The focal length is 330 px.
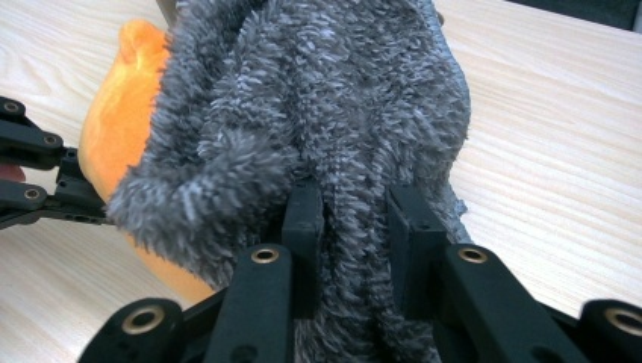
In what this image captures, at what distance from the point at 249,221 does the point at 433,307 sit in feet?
0.168

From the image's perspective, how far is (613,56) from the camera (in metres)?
0.326

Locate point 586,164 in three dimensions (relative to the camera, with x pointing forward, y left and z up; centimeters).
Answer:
(25.2, -20.6, 1.3)

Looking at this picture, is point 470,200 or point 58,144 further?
point 470,200

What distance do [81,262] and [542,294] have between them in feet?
0.941

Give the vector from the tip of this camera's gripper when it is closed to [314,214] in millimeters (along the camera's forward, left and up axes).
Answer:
(-32, 10, -1)

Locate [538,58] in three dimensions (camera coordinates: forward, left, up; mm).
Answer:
(324, -216, 122)

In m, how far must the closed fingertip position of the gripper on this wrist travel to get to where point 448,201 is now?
0.040

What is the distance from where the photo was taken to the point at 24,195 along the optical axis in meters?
0.138

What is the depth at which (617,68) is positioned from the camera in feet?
1.038

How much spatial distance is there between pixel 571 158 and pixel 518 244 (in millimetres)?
98

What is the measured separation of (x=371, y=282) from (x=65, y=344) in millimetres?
191

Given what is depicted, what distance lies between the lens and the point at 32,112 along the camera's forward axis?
280 millimetres

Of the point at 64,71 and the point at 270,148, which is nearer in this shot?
the point at 270,148

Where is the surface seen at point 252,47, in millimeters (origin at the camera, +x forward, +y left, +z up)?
(110, 23, 45)

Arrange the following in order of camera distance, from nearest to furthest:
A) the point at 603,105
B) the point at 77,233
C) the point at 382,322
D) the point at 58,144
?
the point at 382,322 → the point at 58,144 → the point at 77,233 → the point at 603,105

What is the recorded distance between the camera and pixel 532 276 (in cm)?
20.4

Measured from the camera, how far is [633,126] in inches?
10.83

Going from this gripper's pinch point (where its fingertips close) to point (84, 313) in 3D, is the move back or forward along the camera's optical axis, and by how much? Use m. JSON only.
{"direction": "forward", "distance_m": 0.077}

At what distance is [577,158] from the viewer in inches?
10.06

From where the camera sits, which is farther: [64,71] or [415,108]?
[64,71]

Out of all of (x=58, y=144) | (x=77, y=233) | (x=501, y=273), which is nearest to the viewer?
(x=501, y=273)

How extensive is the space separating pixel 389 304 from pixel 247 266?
0.143ft

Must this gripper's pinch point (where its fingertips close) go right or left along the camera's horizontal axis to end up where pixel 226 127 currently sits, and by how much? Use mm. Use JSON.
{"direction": "left", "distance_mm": 37}

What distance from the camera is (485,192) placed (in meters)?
0.237

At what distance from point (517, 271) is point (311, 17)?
194mm

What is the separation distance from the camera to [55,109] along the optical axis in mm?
282
